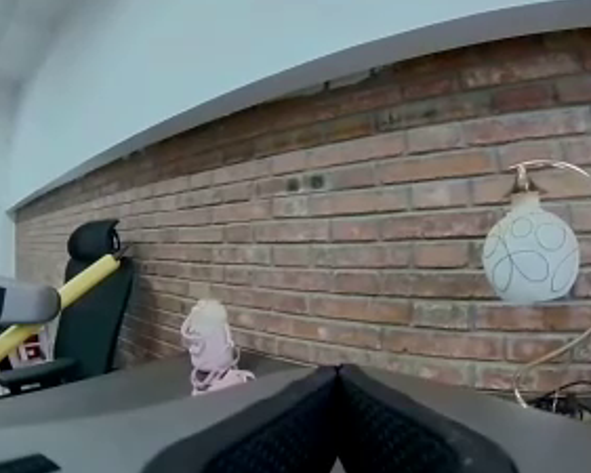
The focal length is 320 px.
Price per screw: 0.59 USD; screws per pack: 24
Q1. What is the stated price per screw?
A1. The stated price per screw is 0.59 USD.

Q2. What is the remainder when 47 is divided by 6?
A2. Five

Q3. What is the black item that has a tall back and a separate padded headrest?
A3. It is an office chair.

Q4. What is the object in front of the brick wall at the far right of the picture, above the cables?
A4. A round white ornament

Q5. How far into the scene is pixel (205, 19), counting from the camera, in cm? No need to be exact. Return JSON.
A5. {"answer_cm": 78}

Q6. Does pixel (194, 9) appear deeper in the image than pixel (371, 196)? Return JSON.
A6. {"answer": true}

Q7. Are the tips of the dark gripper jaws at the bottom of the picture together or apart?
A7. The tips of the gripper jaws are together.

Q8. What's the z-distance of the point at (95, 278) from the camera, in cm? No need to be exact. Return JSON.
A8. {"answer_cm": 22}

